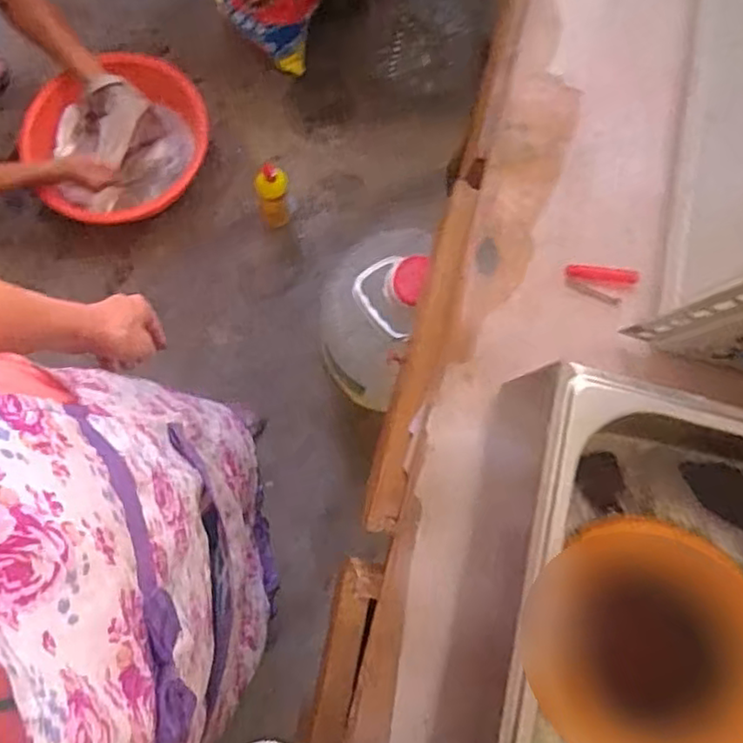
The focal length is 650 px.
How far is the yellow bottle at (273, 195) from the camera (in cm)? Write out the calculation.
Endpoints: (270, 163), (272, 228)
Physical size ≈ 13.1 cm
Apparent size = √((272 − 270)² + (228 − 163)²) = 65 px
Depth = focal length × physical size ÷ apparent size = 650 × 13.1 ÷ 65 = 131.0 cm
